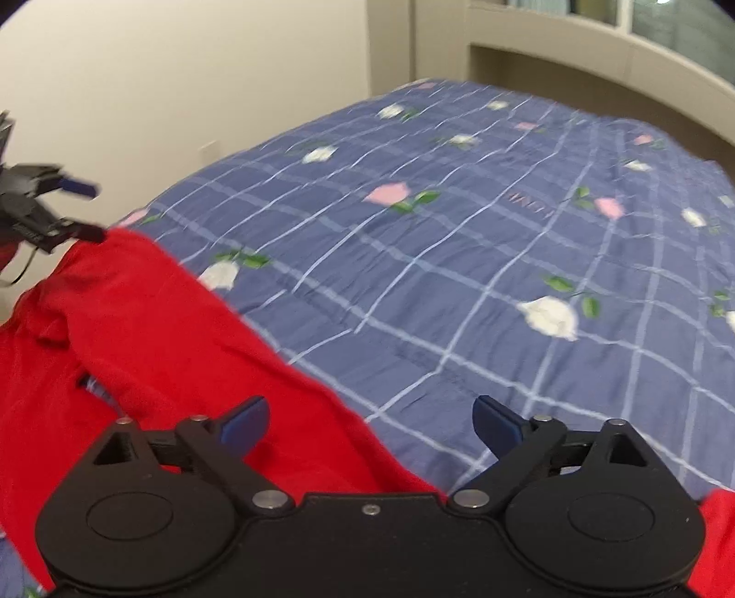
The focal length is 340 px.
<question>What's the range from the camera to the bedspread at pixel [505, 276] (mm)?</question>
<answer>273 mm</answer>
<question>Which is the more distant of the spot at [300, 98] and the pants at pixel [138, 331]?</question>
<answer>The spot at [300, 98]</answer>
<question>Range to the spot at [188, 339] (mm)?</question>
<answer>226 mm</answer>
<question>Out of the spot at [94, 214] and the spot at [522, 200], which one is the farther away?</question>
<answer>The spot at [94, 214]</answer>
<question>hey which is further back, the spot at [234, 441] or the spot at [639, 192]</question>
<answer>The spot at [639, 192]</answer>
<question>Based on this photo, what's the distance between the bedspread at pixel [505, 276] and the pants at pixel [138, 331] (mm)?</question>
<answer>305 mm</answer>
